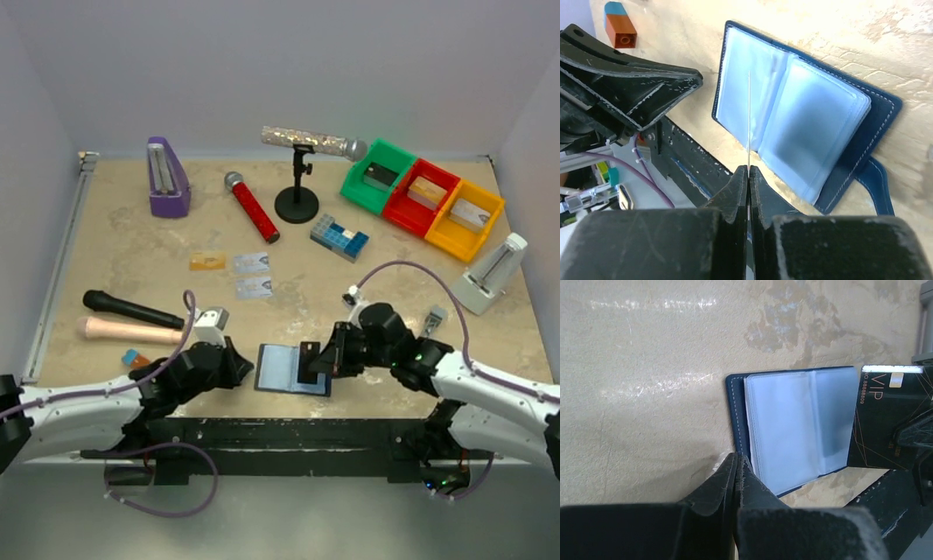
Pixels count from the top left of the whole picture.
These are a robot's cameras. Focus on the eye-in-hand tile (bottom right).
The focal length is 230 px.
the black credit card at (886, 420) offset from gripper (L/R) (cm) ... 11.5 right
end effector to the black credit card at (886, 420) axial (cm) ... 3.7
